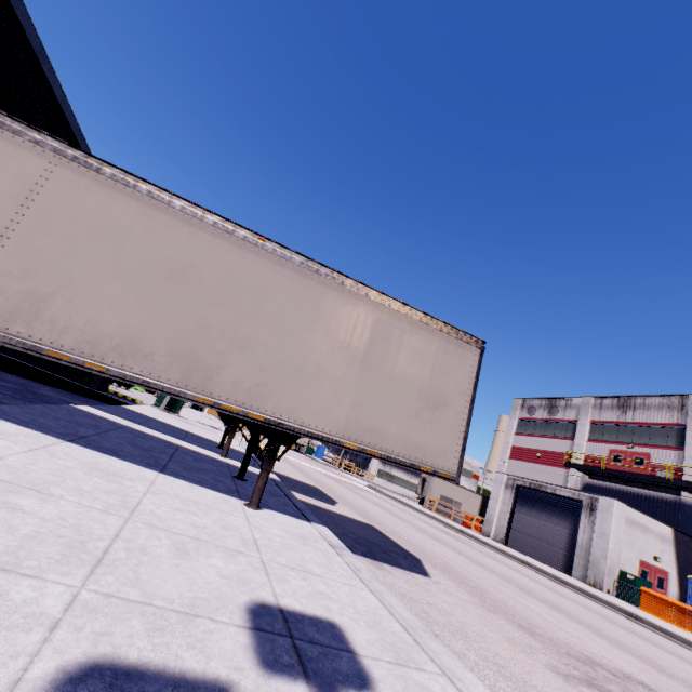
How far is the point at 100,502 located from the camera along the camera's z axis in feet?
10.1

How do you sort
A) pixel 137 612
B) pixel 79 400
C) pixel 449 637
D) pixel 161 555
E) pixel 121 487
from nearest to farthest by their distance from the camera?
pixel 137 612, pixel 161 555, pixel 121 487, pixel 449 637, pixel 79 400

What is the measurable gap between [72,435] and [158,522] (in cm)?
307

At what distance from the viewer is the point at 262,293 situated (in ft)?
18.2

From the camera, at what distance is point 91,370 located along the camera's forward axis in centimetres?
454

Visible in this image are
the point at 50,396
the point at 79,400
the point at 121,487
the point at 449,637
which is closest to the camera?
the point at 121,487

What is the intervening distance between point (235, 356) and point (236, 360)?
0.07 m

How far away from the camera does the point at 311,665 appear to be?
2002mm

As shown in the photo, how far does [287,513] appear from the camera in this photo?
5.84 m

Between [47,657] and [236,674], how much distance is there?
0.81 meters

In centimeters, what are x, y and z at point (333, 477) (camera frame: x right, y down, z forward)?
(-100, 1058, 2788)

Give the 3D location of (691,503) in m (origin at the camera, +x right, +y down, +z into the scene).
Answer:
(22.93, 10.44, 22.97)

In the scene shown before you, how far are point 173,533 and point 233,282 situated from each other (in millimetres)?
3548

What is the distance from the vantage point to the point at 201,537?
3.23 meters

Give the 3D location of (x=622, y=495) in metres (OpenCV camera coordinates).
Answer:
(21.38, 11.59, 26.78)

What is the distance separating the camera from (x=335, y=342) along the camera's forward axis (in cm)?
589

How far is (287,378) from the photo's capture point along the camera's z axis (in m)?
5.48

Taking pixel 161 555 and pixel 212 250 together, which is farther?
pixel 212 250

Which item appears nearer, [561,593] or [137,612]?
[137,612]

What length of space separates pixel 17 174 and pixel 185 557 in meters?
5.34

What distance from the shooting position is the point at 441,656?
2742mm

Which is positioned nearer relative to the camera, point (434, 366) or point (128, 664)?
point (128, 664)

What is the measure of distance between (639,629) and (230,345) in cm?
1642
